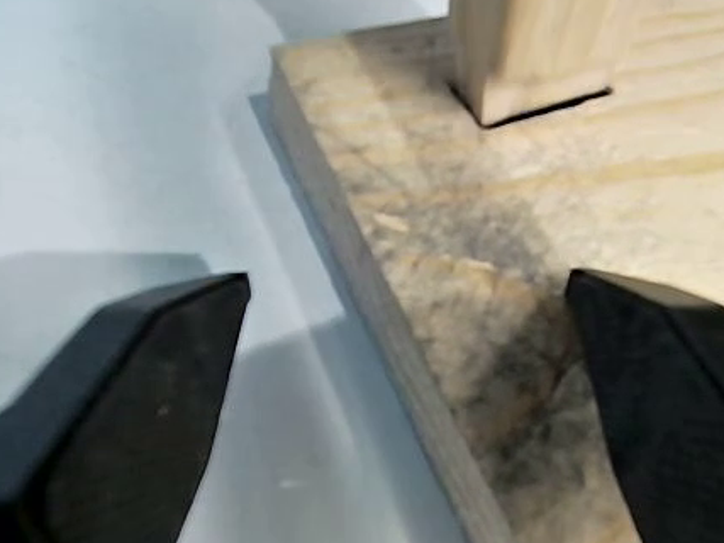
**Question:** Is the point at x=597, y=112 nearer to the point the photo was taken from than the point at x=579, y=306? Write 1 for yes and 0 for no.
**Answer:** 0

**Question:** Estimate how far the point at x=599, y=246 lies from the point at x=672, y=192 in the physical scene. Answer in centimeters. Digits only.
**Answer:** 2.5

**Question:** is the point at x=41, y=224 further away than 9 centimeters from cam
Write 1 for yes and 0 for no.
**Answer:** 1

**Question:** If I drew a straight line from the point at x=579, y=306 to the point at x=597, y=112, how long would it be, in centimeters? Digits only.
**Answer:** 6.1

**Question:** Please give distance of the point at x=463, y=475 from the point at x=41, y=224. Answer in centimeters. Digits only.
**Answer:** 10.9

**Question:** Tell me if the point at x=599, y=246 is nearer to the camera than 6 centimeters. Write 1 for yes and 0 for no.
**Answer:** 0

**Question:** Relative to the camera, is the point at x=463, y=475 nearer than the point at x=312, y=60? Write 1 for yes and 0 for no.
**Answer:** 1

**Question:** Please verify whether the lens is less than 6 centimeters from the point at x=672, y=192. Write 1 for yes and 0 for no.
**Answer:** 0

